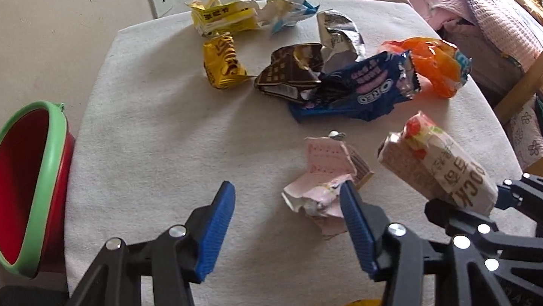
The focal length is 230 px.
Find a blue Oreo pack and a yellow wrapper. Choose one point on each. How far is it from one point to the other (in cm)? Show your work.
Blue Oreo pack: at (363, 90), depth ≈ 21.0 cm
Yellow wrapper: at (224, 70), depth ≈ 19.3 cm
Gap in the image plane ≈ 12.9 cm
Depth gap = 21.0 - 19.3 = 1.7 cm
Straight-line distance = sqrt(gap in the image plane^2 + depth gap^2) = sqrt(12.9^2 + 1.7^2) = 13.0 cm
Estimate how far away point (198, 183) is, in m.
0.174
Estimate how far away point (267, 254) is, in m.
0.149
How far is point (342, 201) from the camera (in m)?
0.113
